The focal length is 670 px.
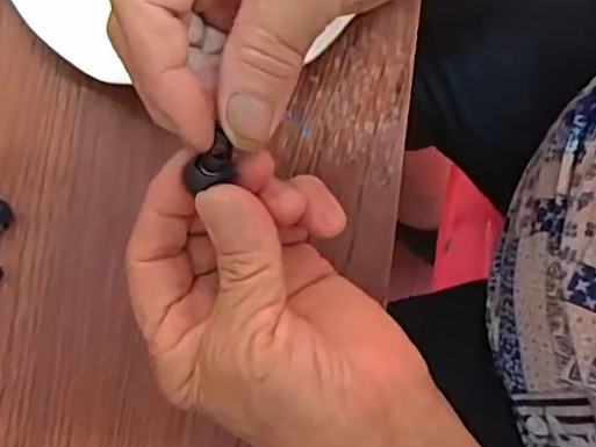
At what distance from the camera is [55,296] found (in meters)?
0.294

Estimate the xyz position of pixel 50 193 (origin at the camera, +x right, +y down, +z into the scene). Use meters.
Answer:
(-0.115, -0.014, 0.304)

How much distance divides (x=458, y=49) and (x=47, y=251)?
0.987ft

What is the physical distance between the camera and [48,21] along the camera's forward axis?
0.291m

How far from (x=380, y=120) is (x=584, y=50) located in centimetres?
21.2

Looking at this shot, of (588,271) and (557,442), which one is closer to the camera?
(588,271)

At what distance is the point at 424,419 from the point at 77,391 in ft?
0.495

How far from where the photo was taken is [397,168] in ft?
0.994

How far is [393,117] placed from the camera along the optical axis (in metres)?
0.305

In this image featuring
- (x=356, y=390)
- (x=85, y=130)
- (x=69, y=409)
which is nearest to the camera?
(x=356, y=390)

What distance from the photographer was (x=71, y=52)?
289mm

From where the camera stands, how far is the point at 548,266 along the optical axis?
0.340 m

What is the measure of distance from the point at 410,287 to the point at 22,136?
0.578 metres

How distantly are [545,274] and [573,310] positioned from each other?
0.124 ft

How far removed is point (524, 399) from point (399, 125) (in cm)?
16.0

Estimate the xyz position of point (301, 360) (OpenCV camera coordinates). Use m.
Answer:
(0.001, 0.042, 0.204)

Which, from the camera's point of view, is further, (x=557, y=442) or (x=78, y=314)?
(x=557, y=442)

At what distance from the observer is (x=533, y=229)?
14.15 inches

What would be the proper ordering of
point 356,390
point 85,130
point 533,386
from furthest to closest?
1. point 533,386
2. point 85,130
3. point 356,390

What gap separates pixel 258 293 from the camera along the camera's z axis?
0.681ft

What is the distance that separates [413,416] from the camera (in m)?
0.217

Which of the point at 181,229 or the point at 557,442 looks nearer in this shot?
the point at 181,229

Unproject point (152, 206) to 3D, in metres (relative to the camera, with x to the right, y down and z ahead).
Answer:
(-0.048, -0.006, 0.216)
